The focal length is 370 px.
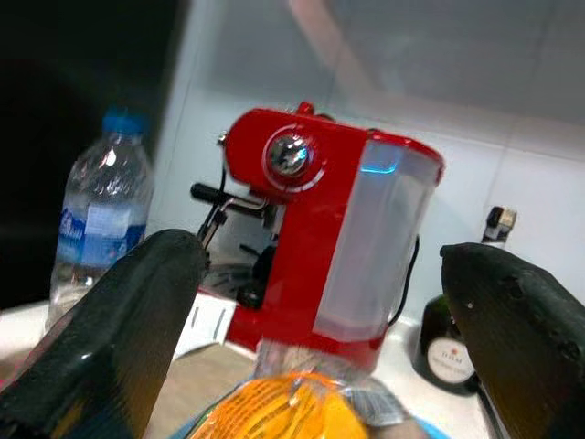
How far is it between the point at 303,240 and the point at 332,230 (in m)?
0.034

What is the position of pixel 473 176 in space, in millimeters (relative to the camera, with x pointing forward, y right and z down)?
(531, 260, -57)

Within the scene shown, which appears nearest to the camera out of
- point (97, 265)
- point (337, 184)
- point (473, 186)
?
point (97, 265)

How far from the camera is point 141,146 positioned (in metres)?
0.291

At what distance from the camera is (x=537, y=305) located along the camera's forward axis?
0.066m

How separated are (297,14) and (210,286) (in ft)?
1.556

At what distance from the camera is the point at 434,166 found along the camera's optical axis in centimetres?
42.0

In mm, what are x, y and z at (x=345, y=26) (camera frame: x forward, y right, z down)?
(596, 84, -308)

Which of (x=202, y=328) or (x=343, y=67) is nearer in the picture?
(x=202, y=328)

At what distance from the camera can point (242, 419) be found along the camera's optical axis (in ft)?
0.452

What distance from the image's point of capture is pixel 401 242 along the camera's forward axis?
1.384 feet

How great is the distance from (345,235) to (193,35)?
0.520m

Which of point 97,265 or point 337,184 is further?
point 337,184

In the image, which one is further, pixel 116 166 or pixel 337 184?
pixel 337 184

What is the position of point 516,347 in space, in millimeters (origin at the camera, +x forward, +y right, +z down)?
(70, 43, 25)

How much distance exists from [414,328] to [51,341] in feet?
1.788

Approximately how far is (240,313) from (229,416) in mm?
285

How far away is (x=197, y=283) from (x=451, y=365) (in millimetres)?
441

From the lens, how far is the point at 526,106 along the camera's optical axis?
0.508m

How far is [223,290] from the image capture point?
459 mm

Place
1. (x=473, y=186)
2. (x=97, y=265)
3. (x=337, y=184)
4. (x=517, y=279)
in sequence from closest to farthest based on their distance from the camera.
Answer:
1. (x=517, y=279)
2. (x=97, y=265)
3. (x=337, y=184)
4. (x=473, y=186)

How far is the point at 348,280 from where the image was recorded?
39.6cm

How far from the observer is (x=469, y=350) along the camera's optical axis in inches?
3.45
